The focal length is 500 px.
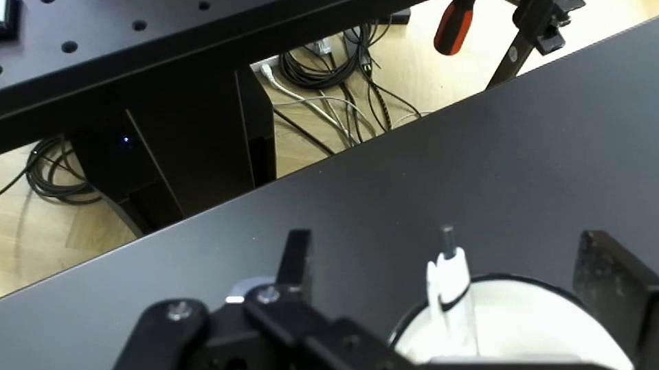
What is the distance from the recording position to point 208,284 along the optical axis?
25.3 cm

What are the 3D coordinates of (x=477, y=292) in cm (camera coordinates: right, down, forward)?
(5.2, 3.8, 17.4)

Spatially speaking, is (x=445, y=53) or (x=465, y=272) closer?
(x=465, y=272)

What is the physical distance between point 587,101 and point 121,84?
0.27 metres

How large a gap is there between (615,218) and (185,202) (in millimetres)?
381

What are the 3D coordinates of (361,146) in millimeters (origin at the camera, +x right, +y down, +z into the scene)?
(18, -22, 291)

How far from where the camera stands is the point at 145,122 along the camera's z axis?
36.9cm

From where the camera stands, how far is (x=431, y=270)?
0.521 feet

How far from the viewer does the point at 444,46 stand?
47.5 centimetres

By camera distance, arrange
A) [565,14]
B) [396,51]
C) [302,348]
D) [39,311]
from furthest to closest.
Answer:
[396,51]
[565,14]
[39,311]
[302,348]

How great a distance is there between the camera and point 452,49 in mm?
476

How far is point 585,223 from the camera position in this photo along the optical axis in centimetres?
28.1

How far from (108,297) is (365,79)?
1.06m

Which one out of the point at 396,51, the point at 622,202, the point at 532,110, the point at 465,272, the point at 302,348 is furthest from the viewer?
the point at 396,51

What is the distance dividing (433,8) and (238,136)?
42.34 inches

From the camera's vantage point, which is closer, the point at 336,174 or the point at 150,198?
the point at 336,174

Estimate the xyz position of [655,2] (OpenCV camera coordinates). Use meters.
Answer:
(0.942, -0.528, 1.417)

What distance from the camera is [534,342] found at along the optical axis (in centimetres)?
16.8

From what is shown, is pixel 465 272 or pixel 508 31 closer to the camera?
pixel 465 272

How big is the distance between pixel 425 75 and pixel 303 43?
3.430 feet

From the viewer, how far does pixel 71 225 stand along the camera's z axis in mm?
1059

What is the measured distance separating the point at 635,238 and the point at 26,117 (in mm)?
318

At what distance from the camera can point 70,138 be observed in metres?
0.61
